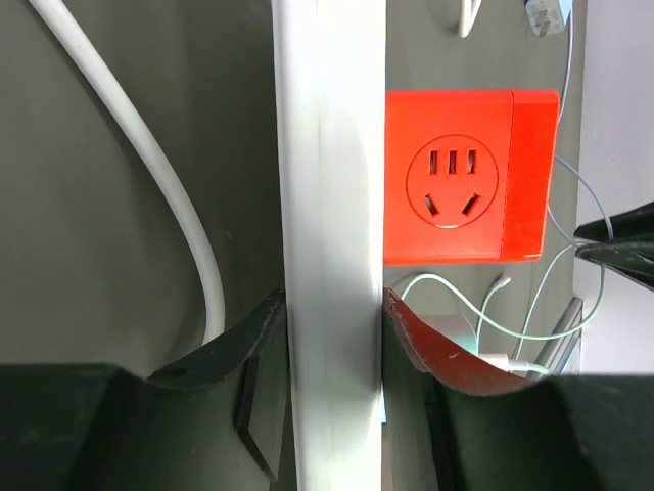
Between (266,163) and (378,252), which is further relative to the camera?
(266,163)

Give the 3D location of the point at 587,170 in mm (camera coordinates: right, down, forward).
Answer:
(387, -115, 600)

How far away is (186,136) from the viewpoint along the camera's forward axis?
0.478 ft

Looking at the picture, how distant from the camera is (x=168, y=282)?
0.149m

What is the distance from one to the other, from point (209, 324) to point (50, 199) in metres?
0.066

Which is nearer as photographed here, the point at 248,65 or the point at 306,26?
the point at 306,26

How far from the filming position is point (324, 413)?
126mm

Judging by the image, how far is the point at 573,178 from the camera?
55.0 cm

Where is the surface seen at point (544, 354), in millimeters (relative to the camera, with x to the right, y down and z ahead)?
(303, 155, 566)

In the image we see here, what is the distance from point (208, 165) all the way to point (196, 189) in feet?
0.035

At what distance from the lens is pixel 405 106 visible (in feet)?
0.410

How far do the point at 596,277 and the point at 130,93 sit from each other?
74.9 cm

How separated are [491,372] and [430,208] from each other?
0.070 m

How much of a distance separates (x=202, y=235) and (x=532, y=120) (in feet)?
0.390

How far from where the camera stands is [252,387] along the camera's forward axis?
0.079 meters

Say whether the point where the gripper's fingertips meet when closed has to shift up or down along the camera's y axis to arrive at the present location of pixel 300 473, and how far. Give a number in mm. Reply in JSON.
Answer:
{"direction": "down", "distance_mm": 58}

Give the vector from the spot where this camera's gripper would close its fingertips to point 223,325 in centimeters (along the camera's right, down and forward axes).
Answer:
(-4.3, 1.1, 0.4)

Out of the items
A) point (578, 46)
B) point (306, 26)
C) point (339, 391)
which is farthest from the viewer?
point (578, 46)

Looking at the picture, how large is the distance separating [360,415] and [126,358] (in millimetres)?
85

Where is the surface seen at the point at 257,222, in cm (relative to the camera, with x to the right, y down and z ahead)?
(-3.3, -1.0, 17.5)

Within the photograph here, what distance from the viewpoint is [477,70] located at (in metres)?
0.299

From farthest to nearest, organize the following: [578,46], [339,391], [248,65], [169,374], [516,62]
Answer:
[578,46] > [516,62] > [248,65] > [339,391] > [169,374]

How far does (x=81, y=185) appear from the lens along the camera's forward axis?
124 millimetres

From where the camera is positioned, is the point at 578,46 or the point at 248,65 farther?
the point at 578,46

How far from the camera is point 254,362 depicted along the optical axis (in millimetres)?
83

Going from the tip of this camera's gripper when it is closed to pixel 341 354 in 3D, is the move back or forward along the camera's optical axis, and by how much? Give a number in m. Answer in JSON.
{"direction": "back", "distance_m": 0.029}

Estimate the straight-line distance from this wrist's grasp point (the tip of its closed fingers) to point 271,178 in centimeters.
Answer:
6.3
